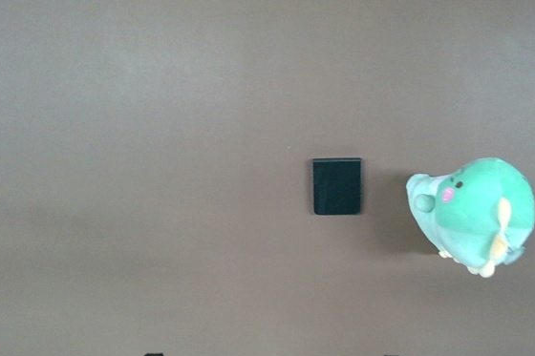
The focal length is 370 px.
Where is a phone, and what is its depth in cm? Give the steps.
Location: (337, 186)
Edge pixels: (337, 158), (337, 215)
Size in pixels = 215 - 158 = 57 px
Actual size ≈ 8.6 cm
Distance = focal length * actual size / size in pixels = 370 * 8.6 / 57 = 55.8 cm
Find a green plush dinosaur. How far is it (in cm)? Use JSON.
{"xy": [473, 214], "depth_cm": 38.8}
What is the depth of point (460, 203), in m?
0.397
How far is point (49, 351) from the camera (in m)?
0.673
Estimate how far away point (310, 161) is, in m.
0.557
